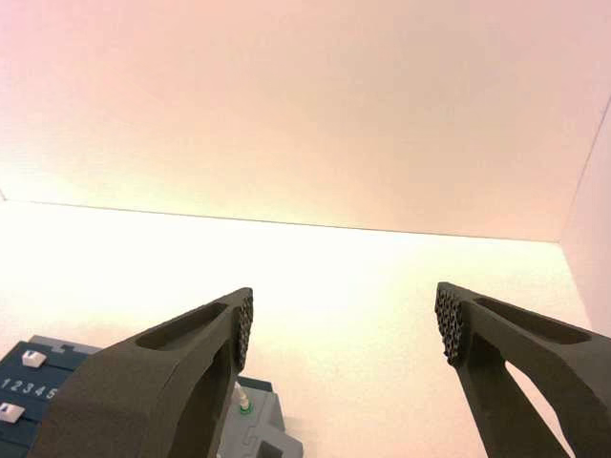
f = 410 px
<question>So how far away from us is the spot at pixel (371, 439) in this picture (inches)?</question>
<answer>17.0</answer>
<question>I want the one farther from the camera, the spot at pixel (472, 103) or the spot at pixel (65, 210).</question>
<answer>spot at pixel (65, 210)</answer>
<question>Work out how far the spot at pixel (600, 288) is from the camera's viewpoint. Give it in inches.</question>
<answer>19.7</answer>
